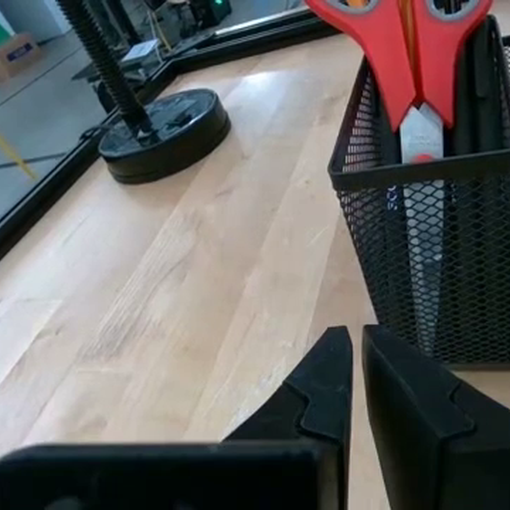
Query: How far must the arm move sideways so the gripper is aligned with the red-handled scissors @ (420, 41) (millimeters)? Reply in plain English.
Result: The lateral move that lines the hand up with the red-handled scissors @ (420, 41) is 31 millimeters to the right.
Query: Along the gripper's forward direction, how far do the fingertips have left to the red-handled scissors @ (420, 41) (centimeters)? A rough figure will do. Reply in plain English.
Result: Looking down the gripper's axis, the fingertips are behind the red-handled scissors @ (420, 41) by 9 centimeters.
